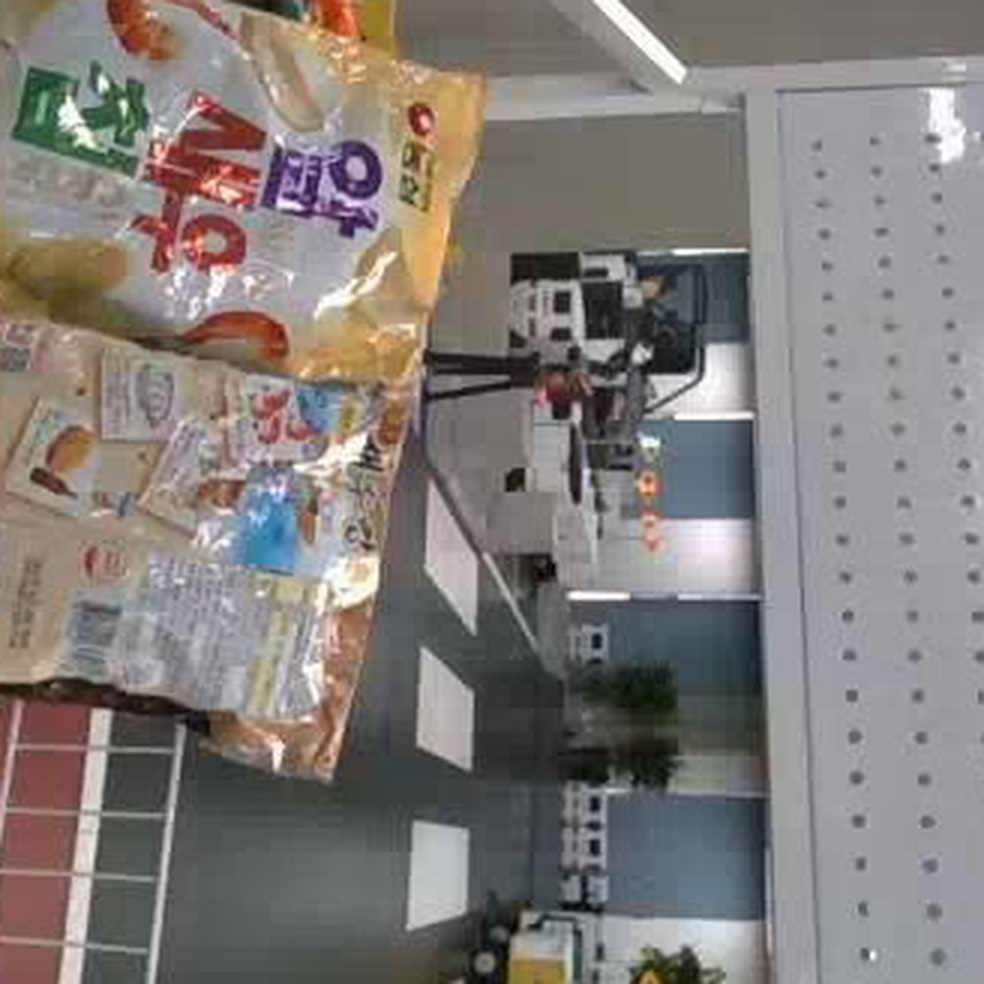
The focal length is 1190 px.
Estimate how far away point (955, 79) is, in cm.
54.3
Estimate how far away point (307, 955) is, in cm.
406.1
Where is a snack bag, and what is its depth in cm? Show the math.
Position in the image: (214, 178)
Edges: (140, 335), (228, 7)
Span in pixels = √((228 - 140)² + (335 - 7)²) = 340 px
True span ≈ 15.1 cm
Depth = focal length · true span / span in pixels = 1190 · 15.1 / 340 = 52.9 cm
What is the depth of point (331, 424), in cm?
49.1
